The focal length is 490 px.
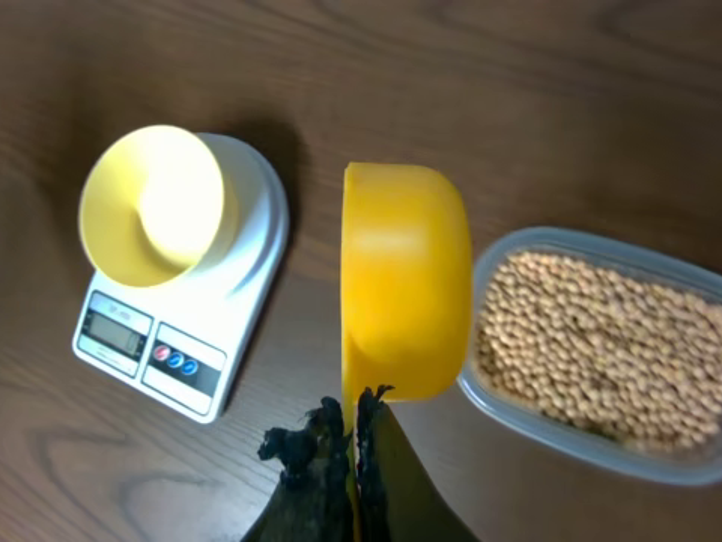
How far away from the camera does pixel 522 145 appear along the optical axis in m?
0.374

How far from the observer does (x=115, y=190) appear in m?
0.365

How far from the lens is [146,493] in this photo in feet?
1.301

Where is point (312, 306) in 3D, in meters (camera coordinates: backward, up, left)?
(-0.390, -0.028, 0.040)

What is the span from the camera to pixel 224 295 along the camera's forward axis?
374mm

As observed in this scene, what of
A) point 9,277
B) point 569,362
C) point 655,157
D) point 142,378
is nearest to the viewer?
point 569,362

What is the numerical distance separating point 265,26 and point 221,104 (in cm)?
8.1

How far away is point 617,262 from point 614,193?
85 mm

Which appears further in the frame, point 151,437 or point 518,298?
point 151,437

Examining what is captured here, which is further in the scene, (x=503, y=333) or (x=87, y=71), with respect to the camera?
(x=87, y=71)

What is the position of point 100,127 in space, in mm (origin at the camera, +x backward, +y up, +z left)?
(-457, 139, 253)

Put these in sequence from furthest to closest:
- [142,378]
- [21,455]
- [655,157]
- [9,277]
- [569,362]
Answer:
1. [9,277]
2. [21,455]
3. [142,378]
4. [655,157]
5. [569,362]

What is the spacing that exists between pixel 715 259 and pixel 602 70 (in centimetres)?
15.7

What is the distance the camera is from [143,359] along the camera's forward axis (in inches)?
15.57

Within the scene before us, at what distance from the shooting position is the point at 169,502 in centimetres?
39.2

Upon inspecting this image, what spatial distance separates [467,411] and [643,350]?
0.123m

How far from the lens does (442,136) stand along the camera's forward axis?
0.387 m

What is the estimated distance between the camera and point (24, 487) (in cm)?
42.1

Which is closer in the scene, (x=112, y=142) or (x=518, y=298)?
(x=518, y=298)

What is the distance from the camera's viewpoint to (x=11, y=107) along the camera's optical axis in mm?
484

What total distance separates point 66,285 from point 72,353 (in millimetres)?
64

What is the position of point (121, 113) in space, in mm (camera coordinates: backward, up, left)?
(-454, 151, 231)

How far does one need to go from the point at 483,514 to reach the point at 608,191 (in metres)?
0.244
